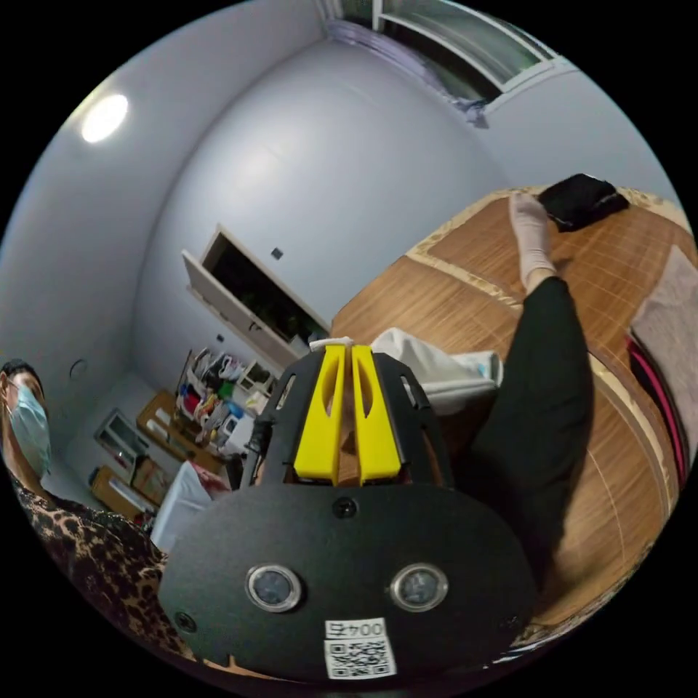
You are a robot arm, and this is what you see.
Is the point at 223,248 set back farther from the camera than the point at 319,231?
Yes.

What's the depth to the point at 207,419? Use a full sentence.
As far as I can tell, the point at 207,419 is 2.42 m from the camera.

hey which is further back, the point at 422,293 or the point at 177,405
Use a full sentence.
Checking the point at 422,293 against the point at 177,405, the farther from the camera turns out to be the point at 177,405.

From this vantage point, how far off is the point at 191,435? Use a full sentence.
The point at 191,435 is at a depth of 3.17 m.

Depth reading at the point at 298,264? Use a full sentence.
The distance from the camera to the point at 298,264 is 2.25 m.

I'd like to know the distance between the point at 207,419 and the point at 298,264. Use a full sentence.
As the crow flies, the point at 207,419 to the point at 298,264 is 2.46 m.

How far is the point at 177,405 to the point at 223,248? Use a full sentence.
The actual distance between the point at 177,405 and the point at 223,248 is close to 3.07 m.

